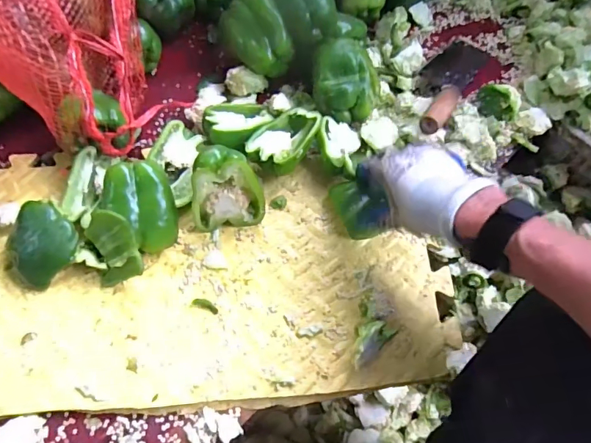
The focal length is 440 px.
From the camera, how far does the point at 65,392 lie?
43.4 centimetres

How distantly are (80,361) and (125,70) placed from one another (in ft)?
1.112

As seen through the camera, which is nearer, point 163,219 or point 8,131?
point 163,219

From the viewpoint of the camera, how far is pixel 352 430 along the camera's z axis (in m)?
0.633

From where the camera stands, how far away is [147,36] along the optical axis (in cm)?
59.8

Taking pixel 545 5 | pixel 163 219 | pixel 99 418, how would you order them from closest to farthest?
1. pixel 99 418
2. pixel 163 219
3. pixel 545 5

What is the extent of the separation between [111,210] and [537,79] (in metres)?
0.582

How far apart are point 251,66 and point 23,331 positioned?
0.412 m

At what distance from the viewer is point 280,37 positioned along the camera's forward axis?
0.561m

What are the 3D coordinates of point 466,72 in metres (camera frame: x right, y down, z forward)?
(0.237, -0.206, 0.614)

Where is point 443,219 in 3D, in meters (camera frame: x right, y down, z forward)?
(0.119, -0.001, 0.356)

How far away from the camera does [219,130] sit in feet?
1.709

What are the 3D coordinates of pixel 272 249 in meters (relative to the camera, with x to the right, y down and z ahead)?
(-0.026, 0.031, 0.506)

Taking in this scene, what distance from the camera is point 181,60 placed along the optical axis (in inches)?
25.58

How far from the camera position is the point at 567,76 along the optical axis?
560 millimetres

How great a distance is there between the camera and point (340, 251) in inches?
19.83

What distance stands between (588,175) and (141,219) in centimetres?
59.0

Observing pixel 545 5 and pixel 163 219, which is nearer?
pixel 163 219

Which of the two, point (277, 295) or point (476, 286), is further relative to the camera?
point (476, 286)

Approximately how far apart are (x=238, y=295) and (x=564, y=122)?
475mm

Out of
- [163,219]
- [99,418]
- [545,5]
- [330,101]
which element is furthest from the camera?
[545,5]

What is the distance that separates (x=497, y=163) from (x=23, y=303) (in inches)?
23.14

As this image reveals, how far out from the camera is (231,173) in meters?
0.457
